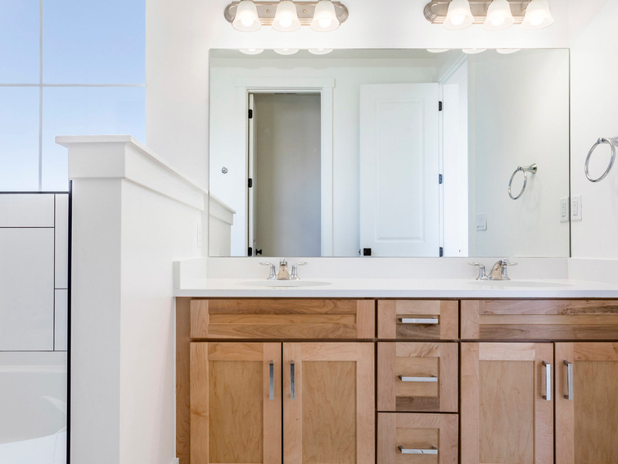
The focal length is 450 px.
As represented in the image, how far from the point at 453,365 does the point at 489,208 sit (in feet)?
2.74

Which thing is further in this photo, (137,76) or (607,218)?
(137,76)

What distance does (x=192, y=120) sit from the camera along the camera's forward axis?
205 centimetres

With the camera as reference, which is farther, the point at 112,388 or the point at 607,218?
the point at 607,218

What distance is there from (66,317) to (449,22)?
193cm

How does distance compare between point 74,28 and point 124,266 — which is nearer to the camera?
point 124,266

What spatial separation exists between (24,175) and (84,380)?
150 centimetres

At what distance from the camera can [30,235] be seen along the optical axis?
173 cm

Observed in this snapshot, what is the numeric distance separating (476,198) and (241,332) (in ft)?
4.02

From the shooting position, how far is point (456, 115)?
208 cm

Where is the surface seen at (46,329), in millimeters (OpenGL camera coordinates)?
(-998, -368, -1655)

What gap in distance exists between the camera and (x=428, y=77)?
6.84 feet

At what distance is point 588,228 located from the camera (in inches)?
77.2

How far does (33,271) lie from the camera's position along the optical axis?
169 centimetres

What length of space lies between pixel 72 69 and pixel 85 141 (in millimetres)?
1471

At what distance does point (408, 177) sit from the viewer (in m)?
2.05

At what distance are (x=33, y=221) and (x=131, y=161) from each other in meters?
0.99

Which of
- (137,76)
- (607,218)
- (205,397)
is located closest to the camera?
(205,397)

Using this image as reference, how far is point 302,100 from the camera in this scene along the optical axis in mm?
2059

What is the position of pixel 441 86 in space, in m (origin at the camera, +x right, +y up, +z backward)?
(0.59, 0.65, -2.08)

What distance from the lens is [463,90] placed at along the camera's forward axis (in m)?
2.10

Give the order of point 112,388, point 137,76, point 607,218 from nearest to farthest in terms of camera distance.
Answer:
point 112,388, point 607,218, point 137,76

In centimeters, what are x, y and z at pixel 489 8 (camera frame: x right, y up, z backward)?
(78, 96, -204)
